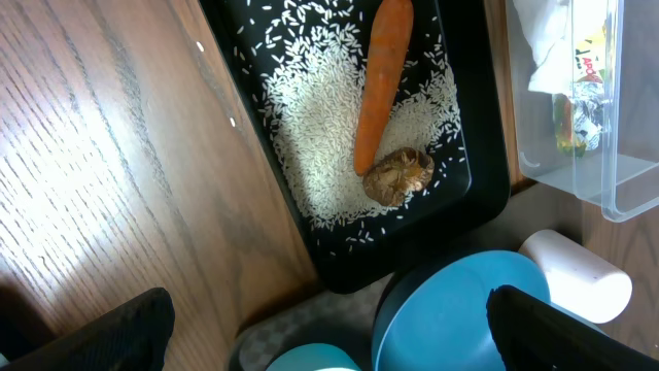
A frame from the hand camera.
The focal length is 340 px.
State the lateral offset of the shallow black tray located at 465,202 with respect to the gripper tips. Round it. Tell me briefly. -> Just about 13 cm right.
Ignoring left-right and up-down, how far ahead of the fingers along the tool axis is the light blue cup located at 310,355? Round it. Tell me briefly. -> Something like 13 cm.
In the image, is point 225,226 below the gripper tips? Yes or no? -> No.
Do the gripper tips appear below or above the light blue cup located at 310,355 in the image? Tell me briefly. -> In the image, the gripper tips are above the light blue cup located at 310,355.
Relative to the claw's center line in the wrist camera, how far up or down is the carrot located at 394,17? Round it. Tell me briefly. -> About 8 cm up.
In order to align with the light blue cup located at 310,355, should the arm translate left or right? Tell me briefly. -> Left, as far as I can tell.
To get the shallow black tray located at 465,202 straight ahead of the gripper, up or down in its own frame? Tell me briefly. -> It's down.
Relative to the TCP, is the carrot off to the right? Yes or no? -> yes
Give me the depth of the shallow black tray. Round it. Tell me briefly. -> Looks like 33 cm.
